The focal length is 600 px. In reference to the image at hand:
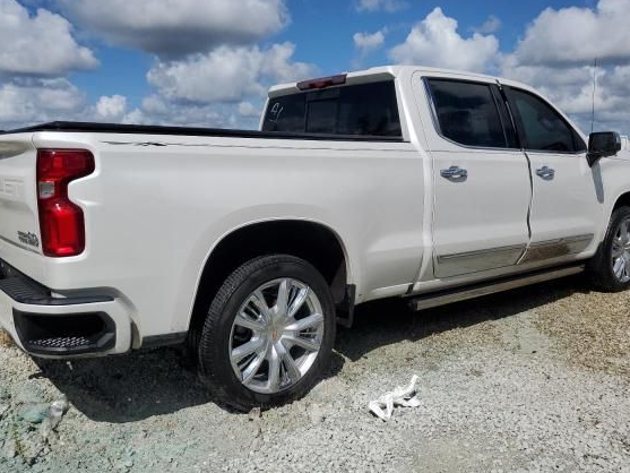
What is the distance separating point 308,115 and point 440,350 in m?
2.05

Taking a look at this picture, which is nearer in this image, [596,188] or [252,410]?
[252,410]

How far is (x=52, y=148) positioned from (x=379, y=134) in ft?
7.31

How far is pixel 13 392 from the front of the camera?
136 inches

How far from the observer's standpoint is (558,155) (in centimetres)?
484

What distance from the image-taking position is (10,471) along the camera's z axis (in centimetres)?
271

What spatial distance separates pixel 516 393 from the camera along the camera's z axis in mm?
3584

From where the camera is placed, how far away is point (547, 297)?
5706 mm

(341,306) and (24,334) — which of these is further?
(341,306)

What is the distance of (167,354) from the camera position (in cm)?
407

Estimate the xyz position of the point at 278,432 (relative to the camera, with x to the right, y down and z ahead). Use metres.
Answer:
(-0.19, 1.02, 3.12)

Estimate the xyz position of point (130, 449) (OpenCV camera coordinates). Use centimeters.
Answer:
(-89, 103, 292)

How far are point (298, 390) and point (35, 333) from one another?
144 cm

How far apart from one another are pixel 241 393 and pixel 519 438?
1.44 m

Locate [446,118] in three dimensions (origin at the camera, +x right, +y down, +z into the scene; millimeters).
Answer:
(894, -805, 4113)

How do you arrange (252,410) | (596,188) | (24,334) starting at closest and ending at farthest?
(24,334)
(252,410)
(596,188)

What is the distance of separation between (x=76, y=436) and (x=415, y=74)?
3004 mm

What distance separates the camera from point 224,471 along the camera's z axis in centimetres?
277

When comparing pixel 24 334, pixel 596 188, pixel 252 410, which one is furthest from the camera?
pixel 596 188

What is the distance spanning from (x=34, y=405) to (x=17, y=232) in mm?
1026

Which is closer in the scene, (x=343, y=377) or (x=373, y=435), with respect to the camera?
(x=373, y=435)

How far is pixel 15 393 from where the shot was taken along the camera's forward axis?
3.44 meters

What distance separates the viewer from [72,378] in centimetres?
362
